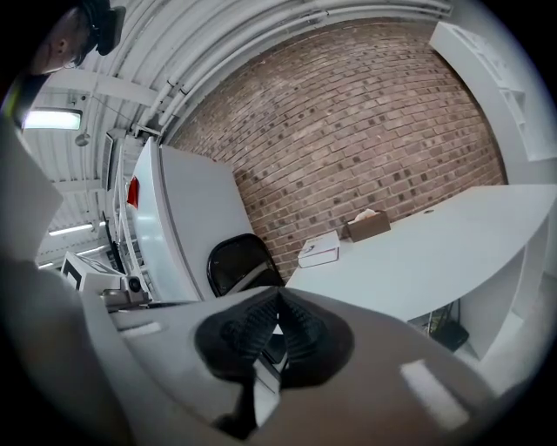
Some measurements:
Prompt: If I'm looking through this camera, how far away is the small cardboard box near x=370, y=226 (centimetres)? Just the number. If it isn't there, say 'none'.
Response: 56.9

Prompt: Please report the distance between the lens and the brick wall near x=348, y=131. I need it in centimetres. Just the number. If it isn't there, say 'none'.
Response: 63.9

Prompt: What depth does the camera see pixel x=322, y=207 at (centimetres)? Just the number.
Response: 77.0

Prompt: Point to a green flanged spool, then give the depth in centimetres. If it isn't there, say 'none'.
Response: none

